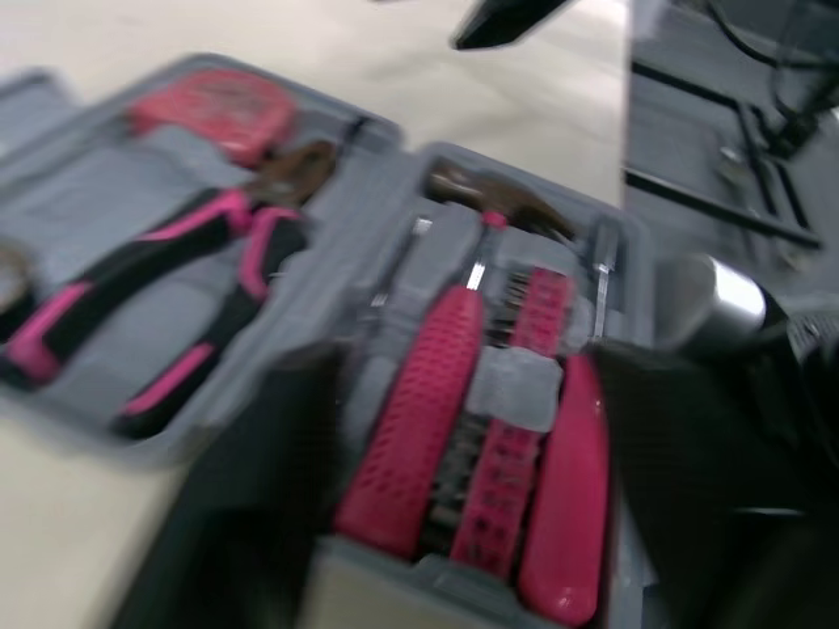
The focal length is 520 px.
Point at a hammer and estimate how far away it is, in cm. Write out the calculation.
Location: (490, 195)
Opposite edges: (429, 176), (571, 224)
Apparent span = √((571 − 429)² + (224 − 176)²) = 150 px
Physical span ≈ 6.7 cm
Depth = focal length × physical span ÷ apparent span = 520 × 6.7 ÷ 150 = 23.2 cm
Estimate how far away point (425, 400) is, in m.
0.156
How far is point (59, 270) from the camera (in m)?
0.163
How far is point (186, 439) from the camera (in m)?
0.134
